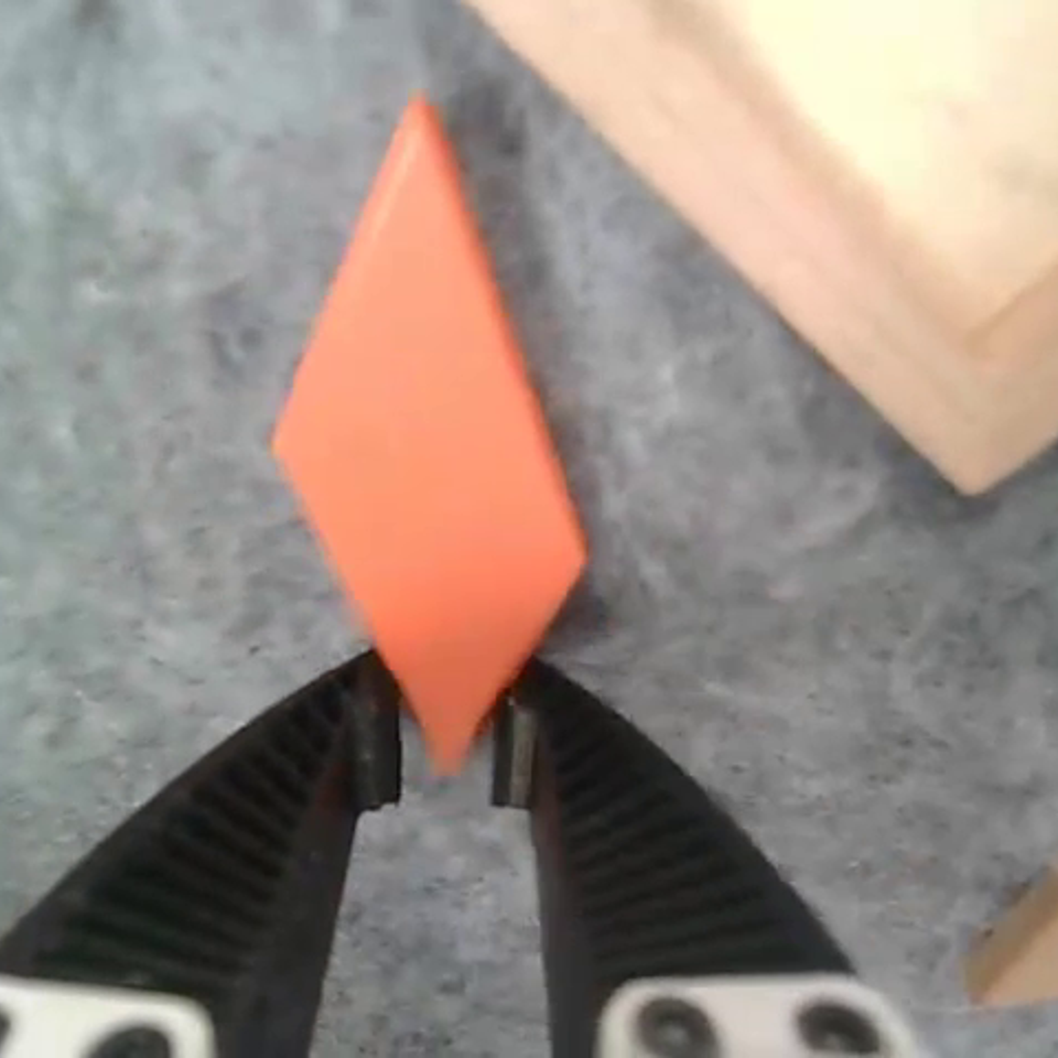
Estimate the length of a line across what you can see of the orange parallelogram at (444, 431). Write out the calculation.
Physical size ≈ 2.6 cm
Edge pixels: (294, 484), (537, 400)
Apparent size = √((537 - 294)² + (484 - 400)²) = 257 px
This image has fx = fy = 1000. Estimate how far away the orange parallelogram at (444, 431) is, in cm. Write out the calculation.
Distance = focal length × physical size / apparent size = 1000 × 2.6 / 257 = 10.1 cm
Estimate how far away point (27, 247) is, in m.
0.096
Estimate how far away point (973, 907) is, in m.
0.133
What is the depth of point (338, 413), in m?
0.096
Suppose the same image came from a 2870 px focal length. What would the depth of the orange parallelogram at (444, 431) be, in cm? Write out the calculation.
Distance = focal length × physical size / apparent size = 2870 × 2.6 / 257 = 29.0 cm
